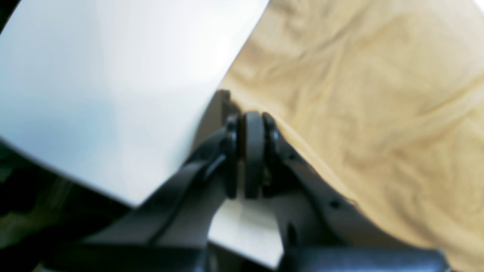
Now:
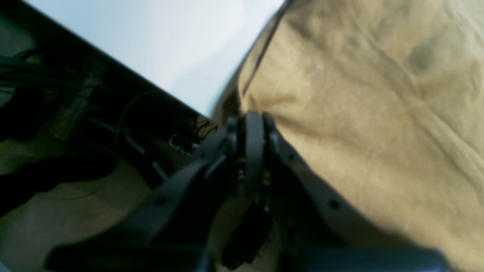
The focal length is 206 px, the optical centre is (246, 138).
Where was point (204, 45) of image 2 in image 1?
[161, 168]
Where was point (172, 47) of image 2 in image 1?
[140, 174]
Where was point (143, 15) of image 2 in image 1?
[119, 156]
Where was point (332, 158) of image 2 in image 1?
[264, 233]
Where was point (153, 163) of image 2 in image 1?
hidden
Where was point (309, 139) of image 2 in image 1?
[244, 222]
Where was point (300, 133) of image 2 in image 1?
[236, 219]
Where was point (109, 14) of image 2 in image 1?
[95, 158]
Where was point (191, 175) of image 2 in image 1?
on the gripper
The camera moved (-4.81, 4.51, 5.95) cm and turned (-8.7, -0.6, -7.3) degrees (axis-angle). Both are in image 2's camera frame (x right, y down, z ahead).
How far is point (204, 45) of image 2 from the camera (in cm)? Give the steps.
In image 1: (161, 168)
Lens distortion: small
Without the rotation = (161, 168) rotated by (8.7, 0.6, 7.3) degrees = (163, 126)
Disparity in y = 126 - 45 = 81 px
Pixels from centre = 126 - 138 = -12 px
Depth = (focal length * move down - pixels from centre * move ahead) / disparity = (206 * 4.51 - (-12) * 5.95) / 81 = (929.06 - (-71.4)) / 81 = 1000.46 / 81 = 12.4 cm
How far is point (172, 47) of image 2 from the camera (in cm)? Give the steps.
In image 1: (140, 174)
Lens distortion: small
Without the rotation = (140, 174) rotated by (8.7, 0.6, 7.3) degrees = (142, 129)
Disparity in y = 129 - 47 = 82 px
Pixels from centre = 129 - 138 = -9 px
Depth = (focal length * move down - pixels from centre * move ahead) / disparity = (206 * 4.51 - (-9) * 5.95) / 82 = (929.06 - (-53.55)) / 82 = 982.61 / 82 = 12.0 cm
